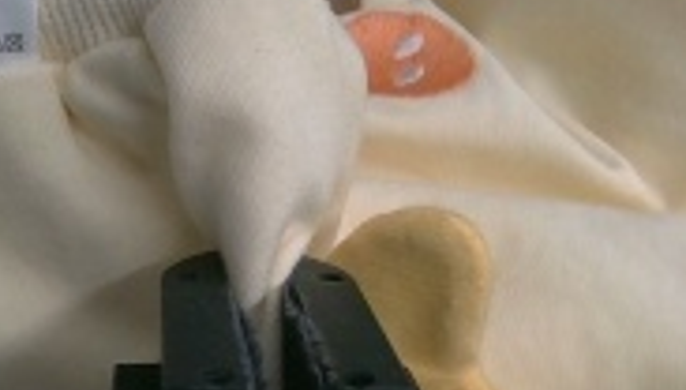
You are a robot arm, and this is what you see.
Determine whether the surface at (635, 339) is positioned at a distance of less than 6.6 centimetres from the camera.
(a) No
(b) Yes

a

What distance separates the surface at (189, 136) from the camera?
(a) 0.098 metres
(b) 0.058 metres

a

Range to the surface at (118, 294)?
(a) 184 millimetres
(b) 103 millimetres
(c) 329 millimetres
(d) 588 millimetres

b

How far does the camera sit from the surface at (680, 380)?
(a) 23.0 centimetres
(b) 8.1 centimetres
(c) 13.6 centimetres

c

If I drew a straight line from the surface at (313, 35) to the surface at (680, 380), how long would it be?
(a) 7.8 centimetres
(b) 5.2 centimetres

a

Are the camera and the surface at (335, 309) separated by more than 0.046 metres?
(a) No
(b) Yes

b

